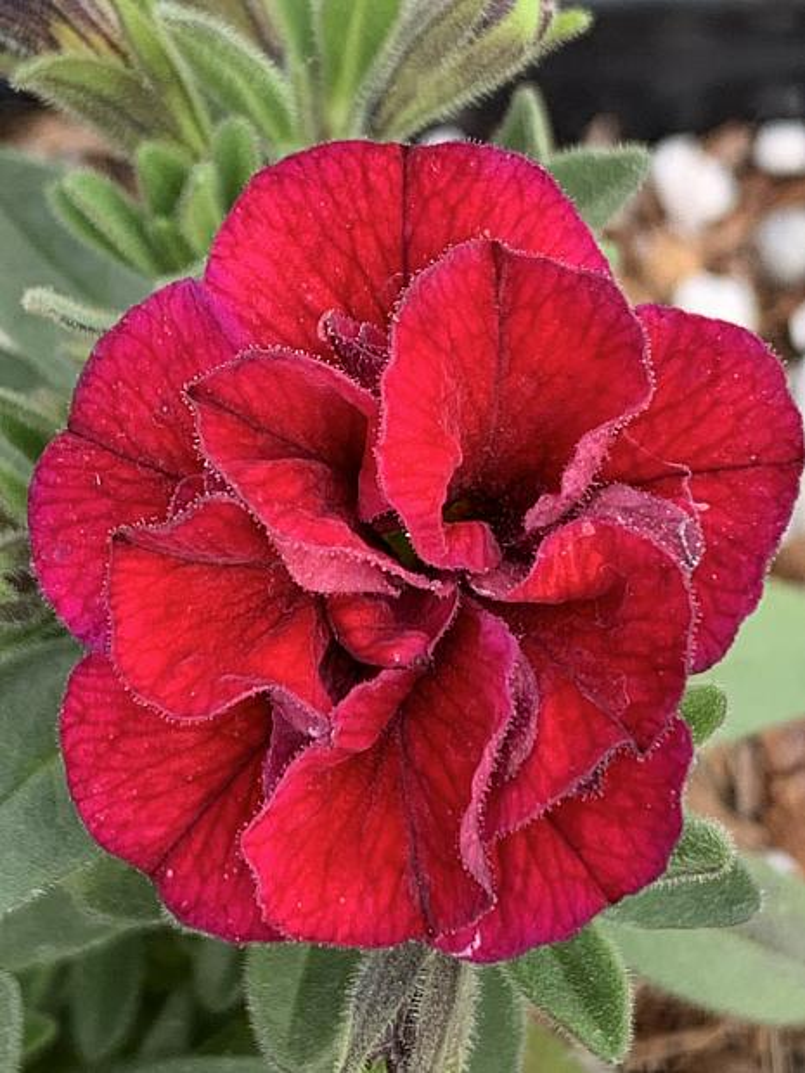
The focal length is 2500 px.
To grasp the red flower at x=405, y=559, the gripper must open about 1.4 inches.
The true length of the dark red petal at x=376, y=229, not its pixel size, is 0.7 inches.
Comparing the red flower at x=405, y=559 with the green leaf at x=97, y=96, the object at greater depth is the green leaf.
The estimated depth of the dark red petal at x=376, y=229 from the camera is 4.6 inches.
